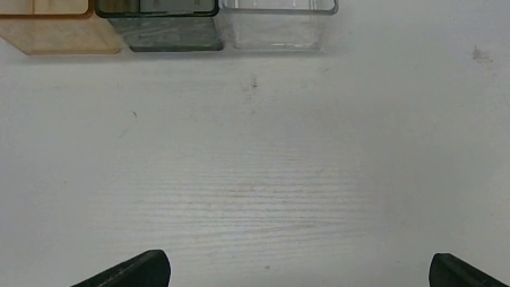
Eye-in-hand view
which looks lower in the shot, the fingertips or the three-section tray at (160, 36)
The fingertips
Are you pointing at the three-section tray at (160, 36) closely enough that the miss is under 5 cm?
No
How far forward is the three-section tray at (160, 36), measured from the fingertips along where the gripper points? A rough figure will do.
0.22 m
